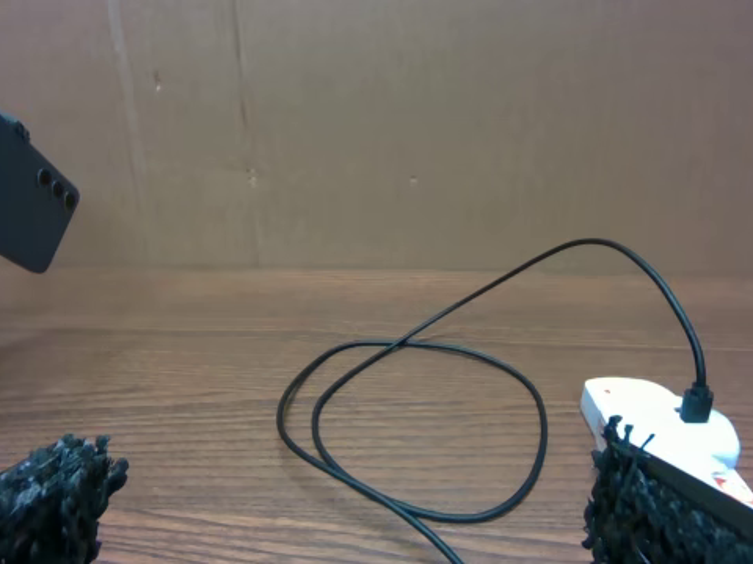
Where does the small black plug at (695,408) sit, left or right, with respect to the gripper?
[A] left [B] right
B
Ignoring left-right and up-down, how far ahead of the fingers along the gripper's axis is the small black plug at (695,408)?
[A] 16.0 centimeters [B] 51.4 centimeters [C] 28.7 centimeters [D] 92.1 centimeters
A
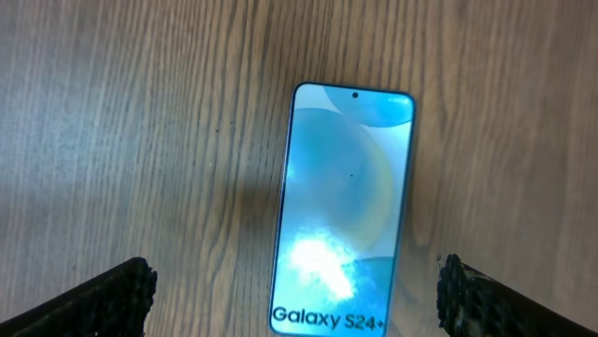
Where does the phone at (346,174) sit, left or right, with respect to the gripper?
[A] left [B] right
B
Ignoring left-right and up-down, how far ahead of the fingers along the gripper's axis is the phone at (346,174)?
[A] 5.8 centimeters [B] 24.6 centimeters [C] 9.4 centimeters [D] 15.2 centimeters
C
